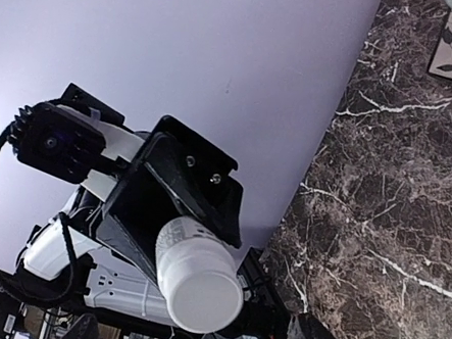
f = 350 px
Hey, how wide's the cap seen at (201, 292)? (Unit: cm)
2.7 centimetres

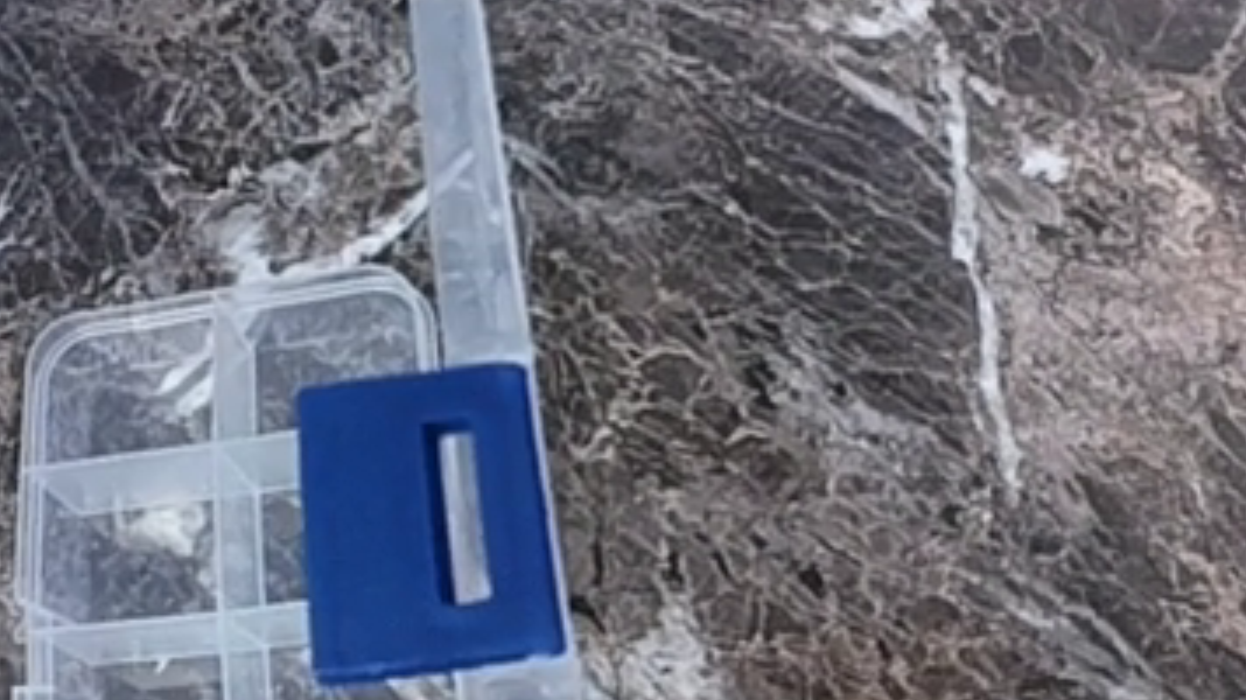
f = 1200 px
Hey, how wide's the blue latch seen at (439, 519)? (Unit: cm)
1.9 centimetres

